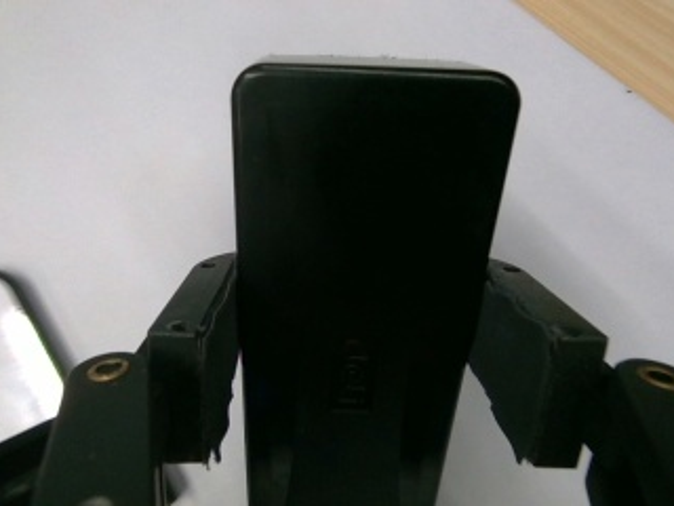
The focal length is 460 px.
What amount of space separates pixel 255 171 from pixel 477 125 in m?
0.036

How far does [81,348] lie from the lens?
0.528 ft

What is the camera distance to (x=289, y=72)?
0.071m

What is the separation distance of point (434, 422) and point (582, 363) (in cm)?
3.5

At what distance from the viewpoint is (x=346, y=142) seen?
74mm

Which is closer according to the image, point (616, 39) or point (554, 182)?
point (554, 182)

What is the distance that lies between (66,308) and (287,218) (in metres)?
0.132

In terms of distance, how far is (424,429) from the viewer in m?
0.092

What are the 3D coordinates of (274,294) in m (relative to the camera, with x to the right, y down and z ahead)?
(-0.011, 0.007, 0.082)

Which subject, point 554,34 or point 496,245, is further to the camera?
point 554,34

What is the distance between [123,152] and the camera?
0.193 metres

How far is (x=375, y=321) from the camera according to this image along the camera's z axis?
83mm

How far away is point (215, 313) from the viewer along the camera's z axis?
72mm

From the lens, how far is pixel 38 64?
0.698 ft

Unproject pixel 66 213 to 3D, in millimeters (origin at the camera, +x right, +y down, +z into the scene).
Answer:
(-112, -16, 182)

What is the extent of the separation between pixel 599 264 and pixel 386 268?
0.419ft

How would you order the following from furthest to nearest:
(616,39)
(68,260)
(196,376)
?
(616,39) > (68,260) > (196,376)

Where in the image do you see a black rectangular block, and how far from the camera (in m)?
(378, 230), 0.079 m
